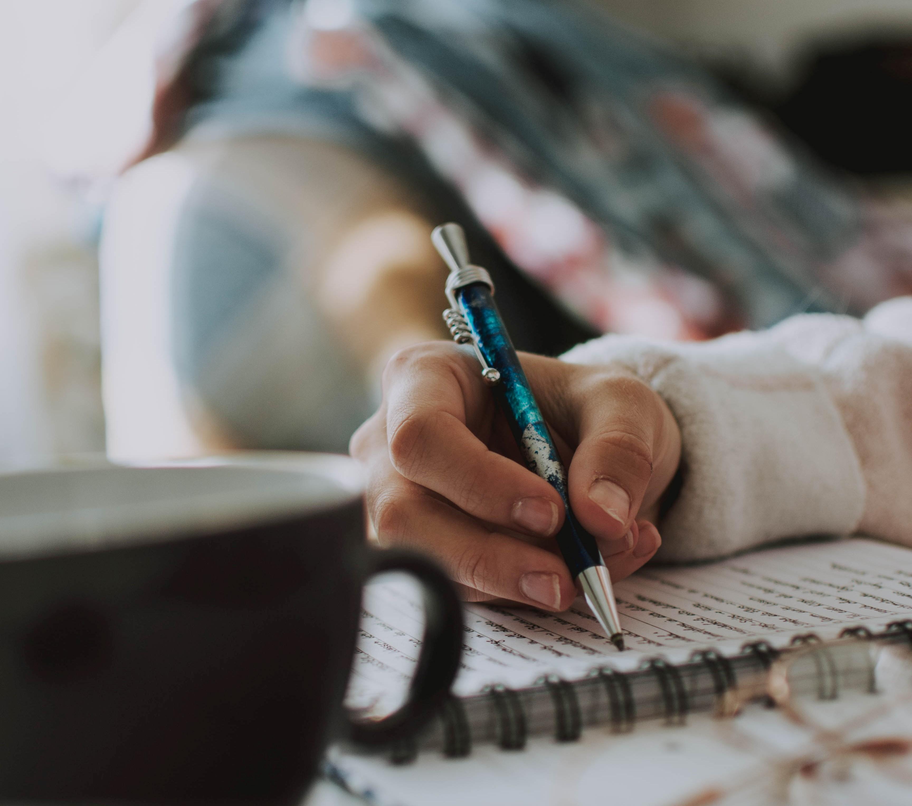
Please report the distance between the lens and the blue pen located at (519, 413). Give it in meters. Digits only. 0.371
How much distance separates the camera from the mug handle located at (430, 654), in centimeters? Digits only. 27.8
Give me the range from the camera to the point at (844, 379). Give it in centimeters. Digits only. 47.6
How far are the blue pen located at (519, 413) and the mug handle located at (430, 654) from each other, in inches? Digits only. 4.3
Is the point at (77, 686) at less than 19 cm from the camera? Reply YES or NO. NO.
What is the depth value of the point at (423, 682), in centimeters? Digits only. 27.8
